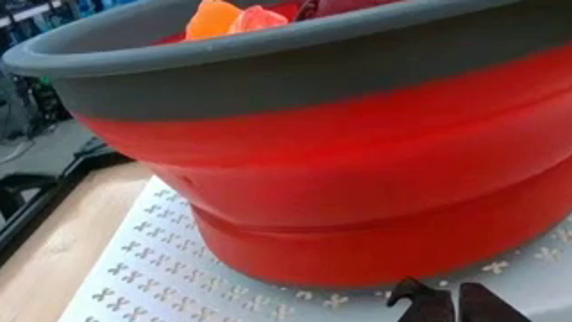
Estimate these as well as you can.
- Could you estimate how far the spot at (x=433, y=110) is from the camera?
- About 4.4 in.
- Which is nearer in depth, the spot at (x=22, y=299) or the spot at (x=8, y=244)?
- The spot at (x=22, y=299).
- So how far away from us is the spot at (x=93, y=169) in this picture?
- About 32.2 in.
- what's the real distance the spot at (x=433, y=110) to the spot at (x=22, y=299)
- About 19.9 in.
